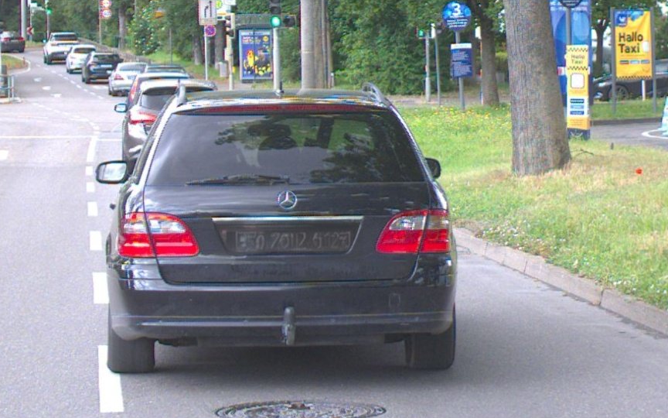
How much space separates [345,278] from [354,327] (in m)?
0.24

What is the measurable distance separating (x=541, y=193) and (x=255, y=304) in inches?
626

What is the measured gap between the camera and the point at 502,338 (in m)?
15.8

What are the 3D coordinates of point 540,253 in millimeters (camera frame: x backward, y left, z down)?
(-21440, -1674, 356)

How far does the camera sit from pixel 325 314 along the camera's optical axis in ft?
40.5

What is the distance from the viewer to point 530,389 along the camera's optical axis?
13.1 metres

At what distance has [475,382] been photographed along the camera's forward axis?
527 inches

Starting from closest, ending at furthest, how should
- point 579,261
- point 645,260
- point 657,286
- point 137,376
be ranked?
point 137,376
point 657,286
point 645,260
point 579,261

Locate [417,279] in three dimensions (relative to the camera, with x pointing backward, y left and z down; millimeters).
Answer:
(-12413, -390, 324)

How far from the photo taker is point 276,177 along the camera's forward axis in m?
12.6

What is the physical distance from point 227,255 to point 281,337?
46cm

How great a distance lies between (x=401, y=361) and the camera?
41.5 feet

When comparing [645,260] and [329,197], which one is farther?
[645,260]

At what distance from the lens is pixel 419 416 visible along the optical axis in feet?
40.4

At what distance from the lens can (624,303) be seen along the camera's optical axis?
17.5m

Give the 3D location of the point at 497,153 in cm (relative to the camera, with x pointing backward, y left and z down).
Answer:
(-3601, -222, -75)

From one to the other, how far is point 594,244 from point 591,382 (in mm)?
7103

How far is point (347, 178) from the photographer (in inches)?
489

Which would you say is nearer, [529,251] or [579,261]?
[579,261]

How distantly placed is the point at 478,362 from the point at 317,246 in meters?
1.33

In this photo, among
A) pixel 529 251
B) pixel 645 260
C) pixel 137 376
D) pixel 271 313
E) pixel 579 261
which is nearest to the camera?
pixel 271 313

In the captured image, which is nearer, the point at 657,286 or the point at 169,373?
the point at 169,373

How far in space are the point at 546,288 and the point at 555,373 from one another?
569cm
